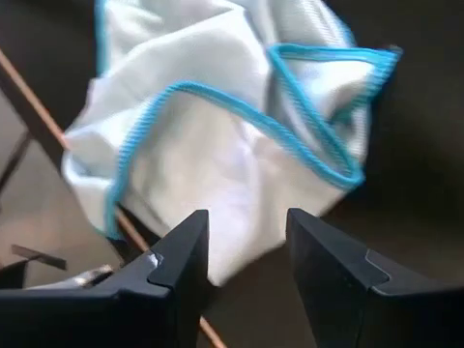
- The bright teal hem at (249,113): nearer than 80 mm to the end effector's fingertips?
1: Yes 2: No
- 1: Yes
